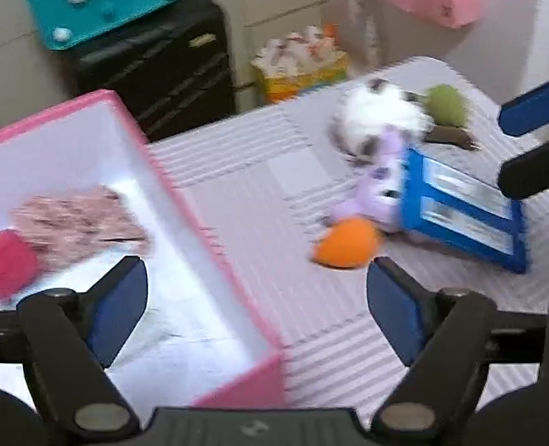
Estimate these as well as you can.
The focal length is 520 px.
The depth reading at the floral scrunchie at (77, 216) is 17 in.
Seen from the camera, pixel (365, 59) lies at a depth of 55 in.
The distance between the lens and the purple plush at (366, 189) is 18 in.
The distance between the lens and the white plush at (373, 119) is 18 in.
